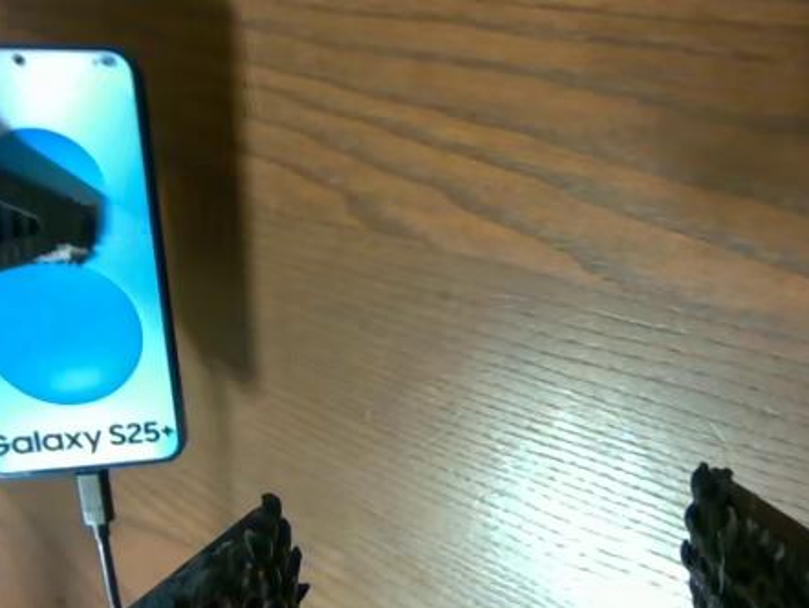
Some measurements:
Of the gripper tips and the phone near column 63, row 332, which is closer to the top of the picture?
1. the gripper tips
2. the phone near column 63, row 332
2
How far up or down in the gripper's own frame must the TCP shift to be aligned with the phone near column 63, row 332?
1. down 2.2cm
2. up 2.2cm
1
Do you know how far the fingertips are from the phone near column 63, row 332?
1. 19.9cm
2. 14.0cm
1
